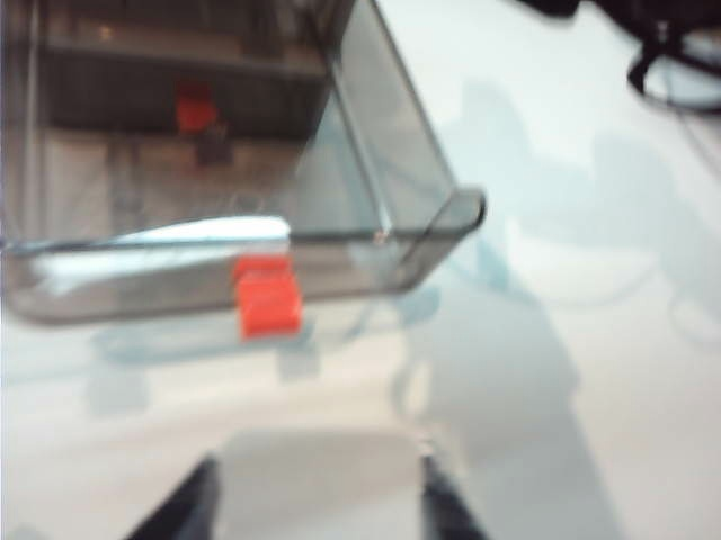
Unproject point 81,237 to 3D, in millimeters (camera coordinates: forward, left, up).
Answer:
(210, 118, 14)

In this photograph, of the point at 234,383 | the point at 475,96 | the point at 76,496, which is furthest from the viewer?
the point at 475,96

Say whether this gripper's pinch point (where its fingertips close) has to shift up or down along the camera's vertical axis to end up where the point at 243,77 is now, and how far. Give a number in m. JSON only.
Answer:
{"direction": "up", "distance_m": 0.129}

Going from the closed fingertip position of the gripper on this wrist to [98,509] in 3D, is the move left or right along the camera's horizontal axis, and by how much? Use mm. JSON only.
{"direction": "left", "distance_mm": 77}

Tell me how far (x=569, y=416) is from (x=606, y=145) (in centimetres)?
25.2

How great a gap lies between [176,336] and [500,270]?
0.174 m

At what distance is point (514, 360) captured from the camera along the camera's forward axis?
254 mm

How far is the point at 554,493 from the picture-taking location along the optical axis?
0.726 ft

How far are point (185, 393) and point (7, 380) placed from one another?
5.7cm

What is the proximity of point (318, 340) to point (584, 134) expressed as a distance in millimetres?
298

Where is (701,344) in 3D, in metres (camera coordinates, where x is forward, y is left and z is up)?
(0.311, -0.200, -0.045)

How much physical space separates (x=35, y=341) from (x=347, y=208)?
151 millimetres

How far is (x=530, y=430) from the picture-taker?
0.771 ft

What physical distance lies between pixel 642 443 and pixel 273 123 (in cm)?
24.6

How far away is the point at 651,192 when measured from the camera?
15.40 inches

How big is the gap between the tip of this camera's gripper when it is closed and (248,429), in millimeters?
106

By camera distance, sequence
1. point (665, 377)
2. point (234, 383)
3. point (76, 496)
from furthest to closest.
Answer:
point (665, 377) → point (234, 383) → point (76, 496)

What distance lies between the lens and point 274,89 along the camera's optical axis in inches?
9.87

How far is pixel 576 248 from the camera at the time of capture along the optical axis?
0.321 metres

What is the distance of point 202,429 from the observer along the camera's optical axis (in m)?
0.186

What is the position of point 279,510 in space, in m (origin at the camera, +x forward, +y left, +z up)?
(0.181, 0.032, -0.084)

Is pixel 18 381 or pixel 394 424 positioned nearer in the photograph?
pixel 18 381

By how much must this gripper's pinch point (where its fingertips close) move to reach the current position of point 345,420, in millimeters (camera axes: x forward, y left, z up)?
(112, 1, -22)

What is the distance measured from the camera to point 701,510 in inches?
9.56

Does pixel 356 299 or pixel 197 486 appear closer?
pixel 197 486

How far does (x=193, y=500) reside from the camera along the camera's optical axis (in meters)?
0.081
